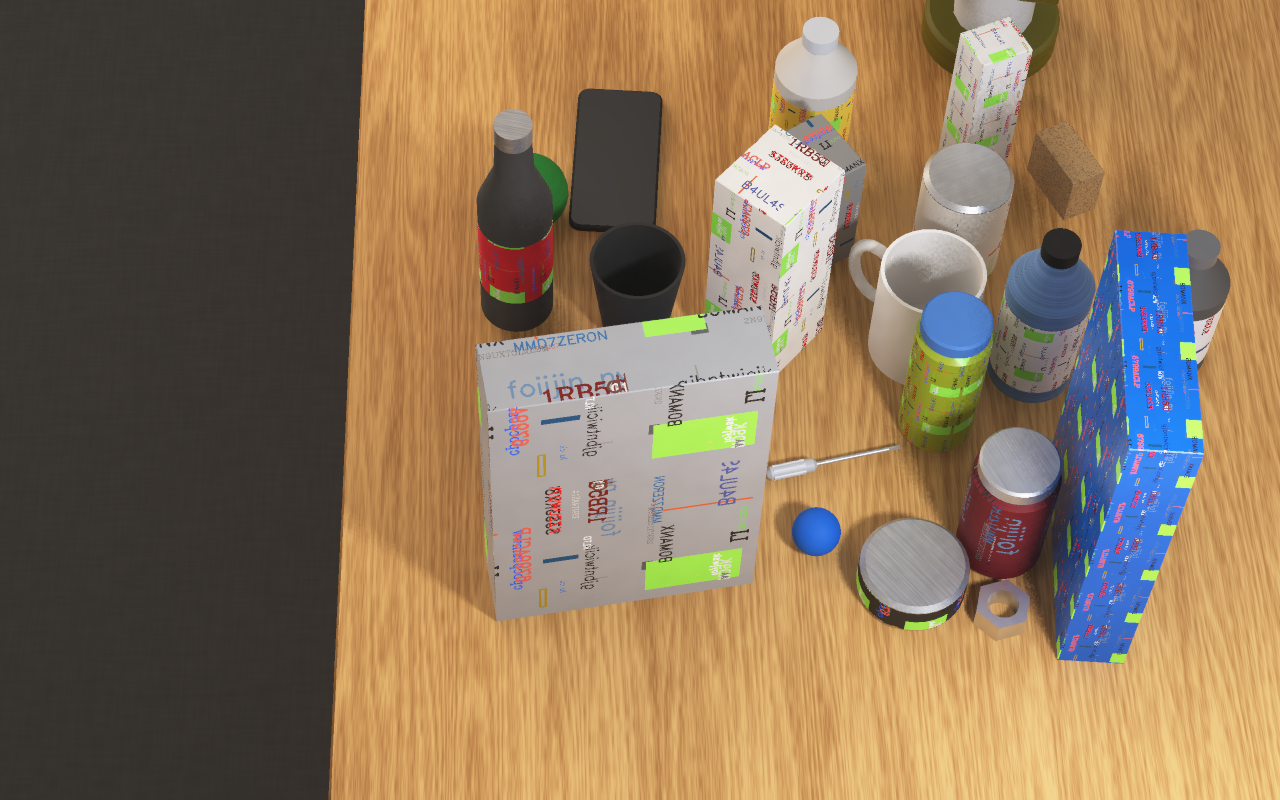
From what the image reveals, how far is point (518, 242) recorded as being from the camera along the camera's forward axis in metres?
2.04

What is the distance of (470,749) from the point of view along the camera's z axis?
75.86 inches

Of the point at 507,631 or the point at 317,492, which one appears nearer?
the point at 507,631

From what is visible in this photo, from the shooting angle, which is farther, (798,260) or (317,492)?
(317,492)

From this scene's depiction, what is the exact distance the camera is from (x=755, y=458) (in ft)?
6.09

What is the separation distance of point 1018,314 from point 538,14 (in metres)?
0.56

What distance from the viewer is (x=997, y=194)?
82.27 inches

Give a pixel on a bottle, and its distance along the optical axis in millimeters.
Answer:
(814,79), 2140 millimeters

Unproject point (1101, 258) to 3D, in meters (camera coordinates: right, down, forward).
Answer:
(0.391, -0.120, 2.194)

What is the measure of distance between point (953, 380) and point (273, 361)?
125.4 centimetres

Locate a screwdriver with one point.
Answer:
(812, 464)

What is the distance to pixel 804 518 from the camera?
6.575ft

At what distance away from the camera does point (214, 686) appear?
2811 millimetres

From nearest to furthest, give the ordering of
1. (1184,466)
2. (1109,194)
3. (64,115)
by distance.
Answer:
(1184,466), (1109,194), (64,115)

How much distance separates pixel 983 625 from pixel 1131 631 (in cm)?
11.5

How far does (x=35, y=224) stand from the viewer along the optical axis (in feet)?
10.33

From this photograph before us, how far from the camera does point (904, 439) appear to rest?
2088 mm

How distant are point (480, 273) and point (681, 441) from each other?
354 mm

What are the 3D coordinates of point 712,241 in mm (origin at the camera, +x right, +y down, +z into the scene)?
(57, -124, 2023)
